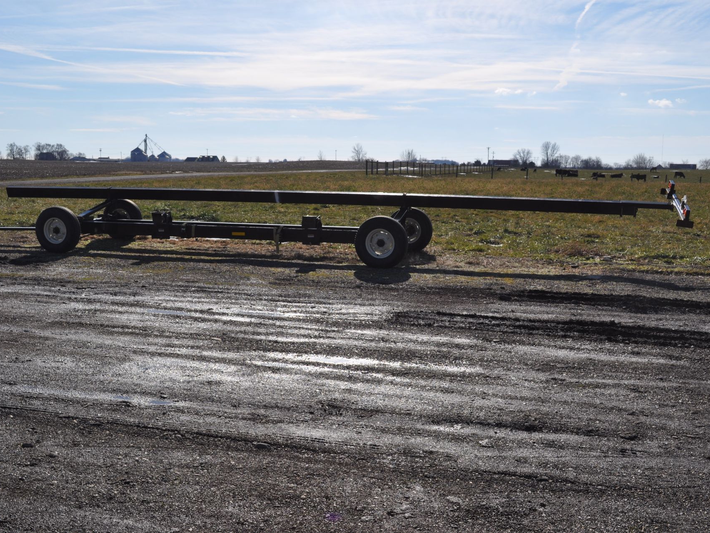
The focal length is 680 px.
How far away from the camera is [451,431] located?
471cm

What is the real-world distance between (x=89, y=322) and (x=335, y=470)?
4.41 metres

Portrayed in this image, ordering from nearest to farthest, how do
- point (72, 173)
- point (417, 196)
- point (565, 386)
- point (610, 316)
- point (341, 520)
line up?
point (341, 520) → point (565, 386) → point (610, 316) → point (417, 196) → point (72, 173)

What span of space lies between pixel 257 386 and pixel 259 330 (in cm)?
172

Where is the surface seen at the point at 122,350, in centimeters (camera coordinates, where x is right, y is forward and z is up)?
(-221, 643, -80)

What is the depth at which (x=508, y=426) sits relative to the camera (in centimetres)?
480

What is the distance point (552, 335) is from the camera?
709 centimetres

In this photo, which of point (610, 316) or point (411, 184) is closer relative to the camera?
point (610, 316)

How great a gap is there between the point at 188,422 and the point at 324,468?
1.20m

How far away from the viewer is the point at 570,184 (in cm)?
5643

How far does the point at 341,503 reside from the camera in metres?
3.79

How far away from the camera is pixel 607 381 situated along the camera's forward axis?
5724 mm

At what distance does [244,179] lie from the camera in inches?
1970

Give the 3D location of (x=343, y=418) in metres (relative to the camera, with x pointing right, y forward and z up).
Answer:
(-0.08, 4.91, -1.10)

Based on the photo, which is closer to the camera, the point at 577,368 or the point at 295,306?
the point at 577,368

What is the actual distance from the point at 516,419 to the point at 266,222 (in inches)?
570

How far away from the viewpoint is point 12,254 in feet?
39.6

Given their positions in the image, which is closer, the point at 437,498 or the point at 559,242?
the point at 437,498

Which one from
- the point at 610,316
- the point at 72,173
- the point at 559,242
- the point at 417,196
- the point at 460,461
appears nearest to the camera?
the point at 460,461

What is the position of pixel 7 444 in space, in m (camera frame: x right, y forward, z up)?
(-2.31, 4.47, -1.18)

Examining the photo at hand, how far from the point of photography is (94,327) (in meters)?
7.27

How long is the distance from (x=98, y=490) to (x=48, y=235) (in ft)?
31.9

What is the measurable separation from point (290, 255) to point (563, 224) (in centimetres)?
1021
